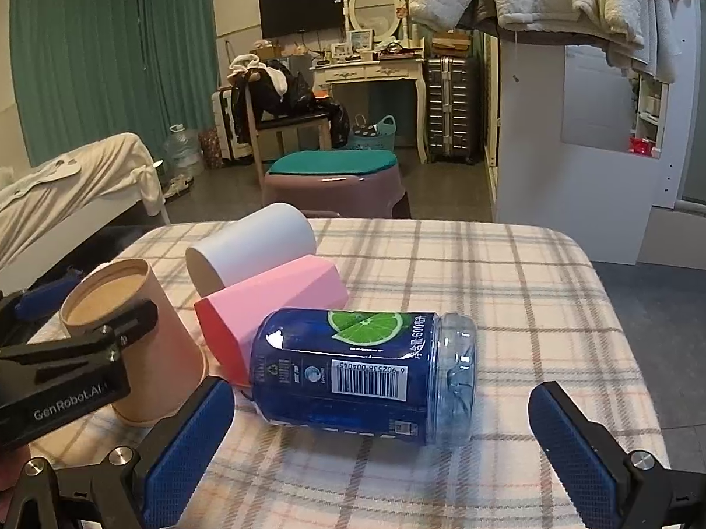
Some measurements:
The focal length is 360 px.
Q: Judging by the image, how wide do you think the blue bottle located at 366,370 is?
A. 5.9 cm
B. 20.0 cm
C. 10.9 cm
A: A
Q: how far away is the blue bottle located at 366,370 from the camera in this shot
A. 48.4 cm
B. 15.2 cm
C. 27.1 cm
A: B
